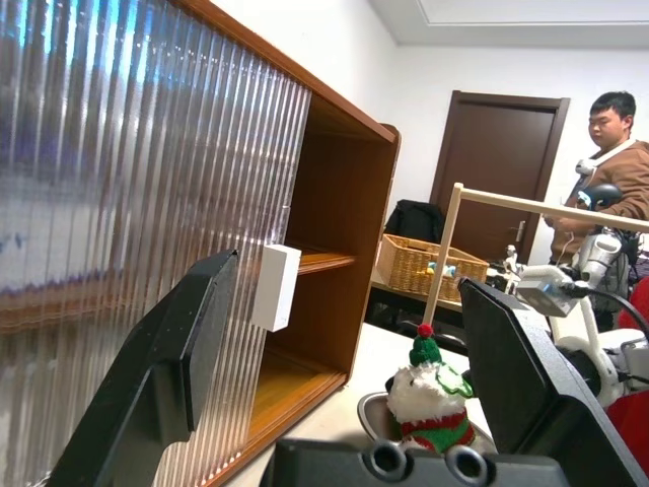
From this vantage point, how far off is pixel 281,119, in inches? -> 10.4
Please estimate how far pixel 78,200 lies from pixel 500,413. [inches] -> 6.7
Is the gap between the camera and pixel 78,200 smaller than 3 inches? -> no
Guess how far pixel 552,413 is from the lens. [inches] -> 2.8
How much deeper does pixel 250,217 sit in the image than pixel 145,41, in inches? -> 3.6
